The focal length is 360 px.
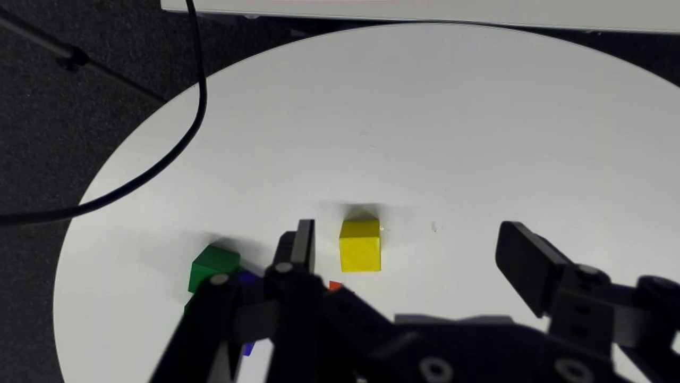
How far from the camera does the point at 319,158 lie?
1.530 ft

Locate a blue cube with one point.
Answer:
(247, 275)

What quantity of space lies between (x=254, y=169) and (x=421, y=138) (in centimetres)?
21.8

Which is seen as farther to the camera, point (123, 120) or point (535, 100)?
point (123, 120)

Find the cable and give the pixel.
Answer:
[180,145]

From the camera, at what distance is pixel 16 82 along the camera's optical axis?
49.97 inches

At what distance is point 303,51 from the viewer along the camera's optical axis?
0.43 m

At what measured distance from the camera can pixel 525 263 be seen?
0.14 m

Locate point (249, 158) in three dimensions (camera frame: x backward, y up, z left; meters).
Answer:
(-0.478, 0.043, 0.112)

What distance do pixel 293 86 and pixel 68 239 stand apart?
0.43 meters

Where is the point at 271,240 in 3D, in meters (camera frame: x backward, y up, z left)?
(-0.514, -0.070, 0.089)

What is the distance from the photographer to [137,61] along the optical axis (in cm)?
119.4

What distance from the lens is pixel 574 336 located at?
8.4cm

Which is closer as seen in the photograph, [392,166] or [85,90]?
[392,166]

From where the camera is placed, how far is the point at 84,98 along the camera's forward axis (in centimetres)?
126.0

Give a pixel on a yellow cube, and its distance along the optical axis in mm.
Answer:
(360,252), 447 mm

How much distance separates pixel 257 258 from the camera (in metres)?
0.53

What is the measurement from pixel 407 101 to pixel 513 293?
0.987 ft

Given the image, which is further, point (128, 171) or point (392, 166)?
point (128, 171)

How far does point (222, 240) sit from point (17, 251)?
157.3 cm
